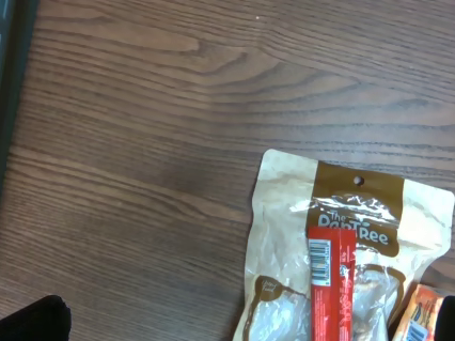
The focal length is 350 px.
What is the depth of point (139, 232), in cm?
29.2
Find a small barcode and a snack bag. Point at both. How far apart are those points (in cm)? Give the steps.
Small barcode: pixel (320, 246), depth ≈ 24.9 cm
Snack bag: pixel (311, 194), depth ≈ 26.5 cm
Difference in the image plane ≈ 3.8 cm
Depth difference = 26.5 − 24.9 = 1.6 cm
Straight-line distance = √(difference in the image plane² + depth difference²) = √(3.8² + 1.6²) = 4.1 cm
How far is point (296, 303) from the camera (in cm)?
27.3
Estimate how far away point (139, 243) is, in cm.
29.3
